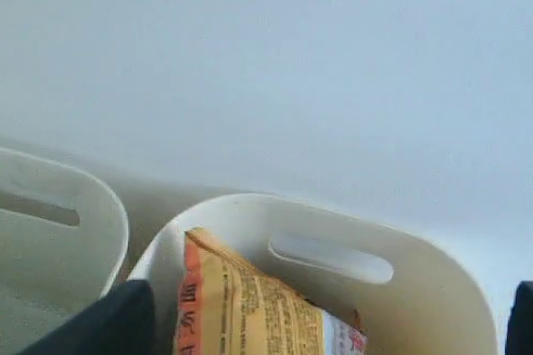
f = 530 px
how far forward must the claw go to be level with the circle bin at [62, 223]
19.2 centimetres.
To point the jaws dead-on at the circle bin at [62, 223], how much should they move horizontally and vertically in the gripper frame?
Left: 16.4 centimetres, then down: 6.9 centimetres.
